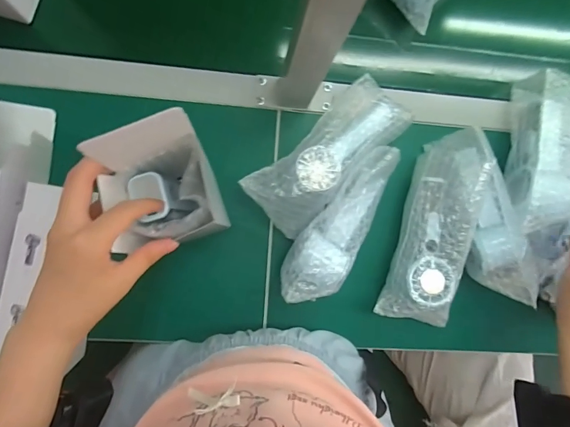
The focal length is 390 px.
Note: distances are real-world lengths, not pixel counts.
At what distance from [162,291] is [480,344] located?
0.402 meters

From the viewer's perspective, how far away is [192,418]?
0.931 ft

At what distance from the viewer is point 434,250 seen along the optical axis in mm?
447

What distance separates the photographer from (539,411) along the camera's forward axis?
38.3 cm

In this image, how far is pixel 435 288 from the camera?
0.448 m

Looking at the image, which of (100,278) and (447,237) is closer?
(100,278)

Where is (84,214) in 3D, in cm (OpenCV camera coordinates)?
(-14.1, 0.1, 27.3)

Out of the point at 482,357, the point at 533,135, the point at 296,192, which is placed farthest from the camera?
the point at 482,357

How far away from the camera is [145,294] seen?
48.3 centimetres

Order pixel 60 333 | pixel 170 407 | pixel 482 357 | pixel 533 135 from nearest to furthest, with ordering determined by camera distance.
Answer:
1. pixel 60 333
2. pixel 170 407
3. pixel 533 135
4. pixel 482 357

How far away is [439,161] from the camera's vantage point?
0.451 m

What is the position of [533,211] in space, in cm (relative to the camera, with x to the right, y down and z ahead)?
(27.9, -0.2, 43.6)

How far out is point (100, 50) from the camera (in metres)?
0.649

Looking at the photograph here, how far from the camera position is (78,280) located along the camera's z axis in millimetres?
261

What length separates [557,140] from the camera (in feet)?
1.518

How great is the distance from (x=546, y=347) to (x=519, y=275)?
0.085 meters

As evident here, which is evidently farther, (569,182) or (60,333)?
(569,182)

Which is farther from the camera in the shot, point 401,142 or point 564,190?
point 401,142

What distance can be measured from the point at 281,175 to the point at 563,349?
33.6 centimetres

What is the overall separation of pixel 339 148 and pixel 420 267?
165 millimetres

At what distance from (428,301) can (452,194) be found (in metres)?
0.126

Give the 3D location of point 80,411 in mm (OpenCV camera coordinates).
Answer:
(-161, 156, 306)

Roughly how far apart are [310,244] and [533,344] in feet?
0.937
